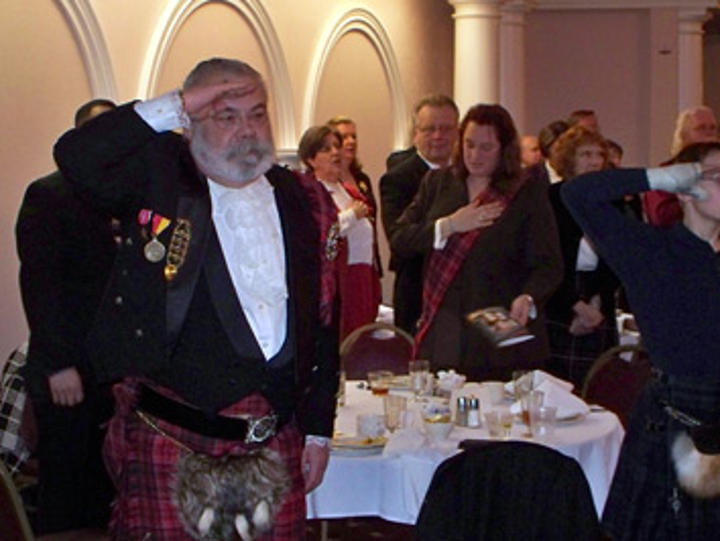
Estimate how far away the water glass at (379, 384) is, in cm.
497.7
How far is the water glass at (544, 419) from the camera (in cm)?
443.0
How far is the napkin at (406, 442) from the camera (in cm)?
423.0
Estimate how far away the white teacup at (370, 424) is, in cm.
430.5
